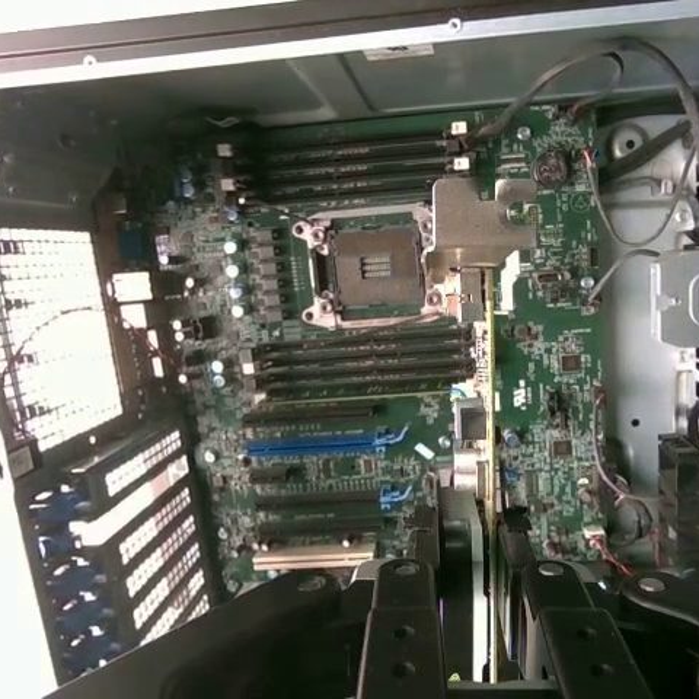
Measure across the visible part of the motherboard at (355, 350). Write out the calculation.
Real span ~ 28.0 cm
Edges: (177, 362), (600, 335)
Span in pixels = sqrt((600 - 177)**2 + (362 - 335)**2) = 424 px
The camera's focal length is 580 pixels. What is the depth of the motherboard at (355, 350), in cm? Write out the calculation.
Distance = focal length * real span / span in pixels = 580 * 28.0 / 424 = 38.3 cm
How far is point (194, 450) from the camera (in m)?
0.40
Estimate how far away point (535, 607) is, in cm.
9.5
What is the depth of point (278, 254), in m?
0.37
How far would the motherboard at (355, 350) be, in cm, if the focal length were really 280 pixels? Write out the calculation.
Distance = focal length * real span / span in pixels = 280 * 28.0 / 424 = 18.5 cm
